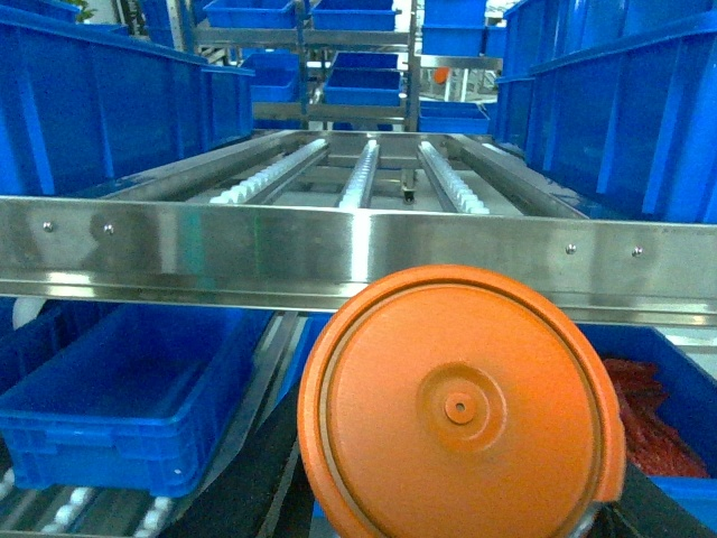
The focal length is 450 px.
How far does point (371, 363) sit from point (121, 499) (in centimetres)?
89.1

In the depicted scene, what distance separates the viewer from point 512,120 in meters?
1.029

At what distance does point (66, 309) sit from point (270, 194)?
737 millimetres

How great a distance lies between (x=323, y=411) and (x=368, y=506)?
0.047 ft

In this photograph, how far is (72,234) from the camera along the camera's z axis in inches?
15.83

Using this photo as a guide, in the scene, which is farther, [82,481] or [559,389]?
[82,481]

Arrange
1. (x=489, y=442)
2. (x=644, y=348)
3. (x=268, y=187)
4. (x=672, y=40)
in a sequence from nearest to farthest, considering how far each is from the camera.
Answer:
(x=489, y=442)
(x=672, y=40)
(x=268, y=187)
(x=644, y=348)

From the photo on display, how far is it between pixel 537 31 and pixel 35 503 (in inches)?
49.64

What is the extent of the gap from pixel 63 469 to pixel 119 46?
2.174 ft

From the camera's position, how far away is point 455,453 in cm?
6.4

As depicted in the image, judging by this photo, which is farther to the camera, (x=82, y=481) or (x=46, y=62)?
(x=82, y=481)

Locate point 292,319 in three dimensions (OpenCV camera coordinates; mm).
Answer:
(-216, 119, 1324)

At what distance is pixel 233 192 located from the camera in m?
0.561

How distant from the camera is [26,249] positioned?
41.0 cm

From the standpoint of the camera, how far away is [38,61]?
410 mm

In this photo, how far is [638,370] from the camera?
0.968 m

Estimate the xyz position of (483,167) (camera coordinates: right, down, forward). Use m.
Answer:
(0.206, -0.198, 0.792)

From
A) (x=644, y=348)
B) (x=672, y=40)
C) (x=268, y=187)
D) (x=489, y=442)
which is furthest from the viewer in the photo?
(x=644, y=348)

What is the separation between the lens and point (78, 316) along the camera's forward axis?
1.143 metres

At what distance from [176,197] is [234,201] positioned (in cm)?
9.0

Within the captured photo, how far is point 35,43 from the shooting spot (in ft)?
1.322

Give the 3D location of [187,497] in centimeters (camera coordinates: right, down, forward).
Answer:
(-30.2, 36.8, 75.6)
